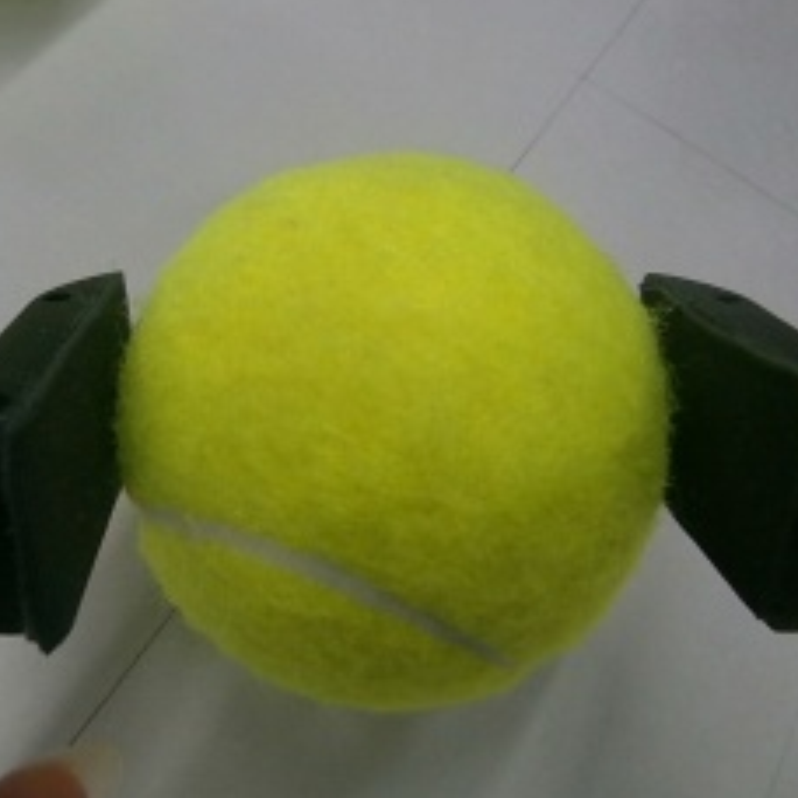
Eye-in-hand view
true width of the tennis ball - 6.6 cm
